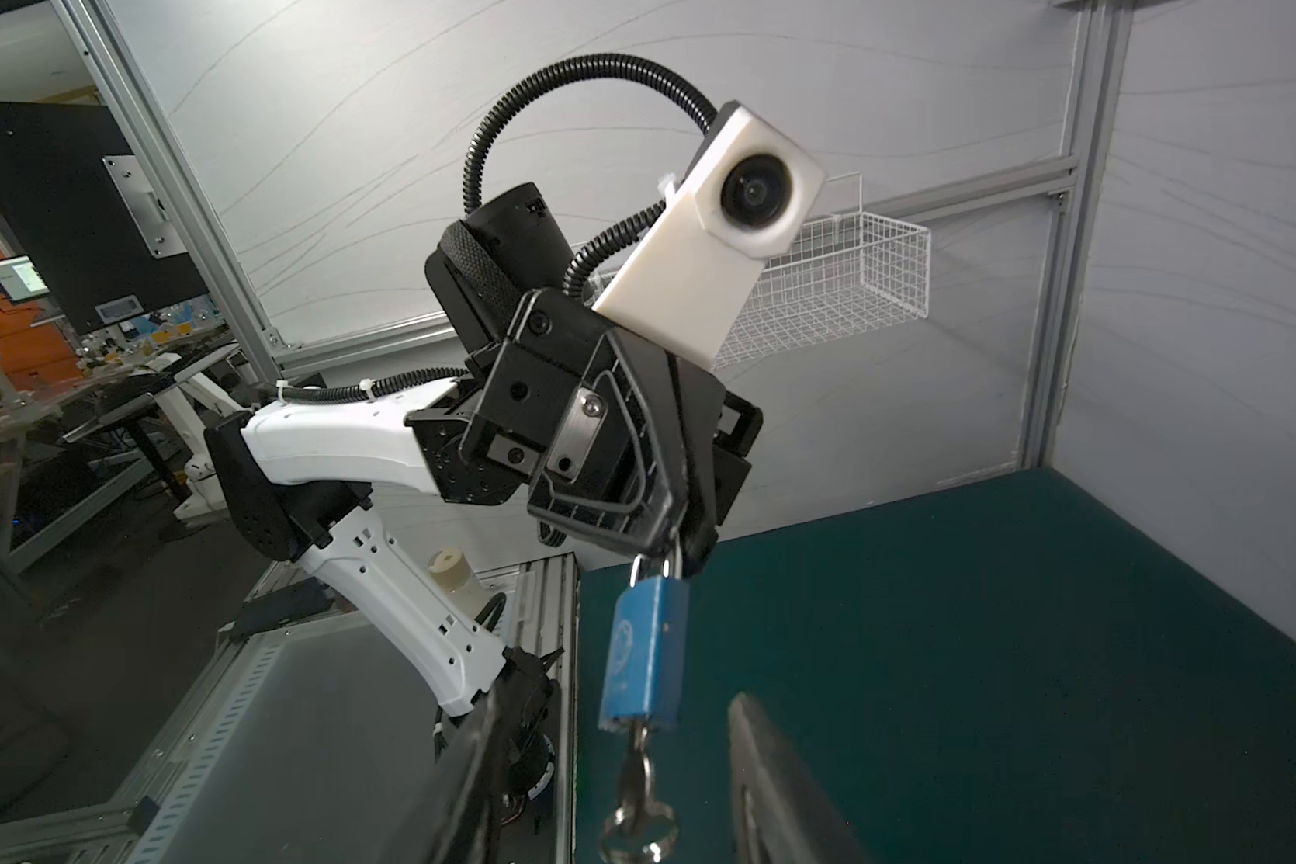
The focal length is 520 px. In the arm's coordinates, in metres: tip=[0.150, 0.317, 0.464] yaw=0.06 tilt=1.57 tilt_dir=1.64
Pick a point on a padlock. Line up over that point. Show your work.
Padlock: pixel (642, 652)
Where the gripper would land: (612, 728)
Gap right in the image ≈ 0.007 m
Gap up in the image ≈ 0.010 m
Image right, in the arm's axes = (cos(yaw), sin(yaw)) = (cos(0.06), sin(0.06)) = (0.998, 0.060)
Image up, in the arm's axes = (-sin(yaw), cos(yaw)) = (-0.060, 0.998)
Move = gap right · image right + gap up · image up = 0.007 · (0.998, 0.060) + 0.010 · (-0.060, 0.998) = (0.006, 0.010) m
New position = tip + move = (0.150, 0.317) + (0.006, 0.010) = (0.156, 0.327) m
Distance to move = √(0.006² + 0.010²) = 0.012 m
Lined up already (within 0.02 m)? 0.012 < 0.02, so yes
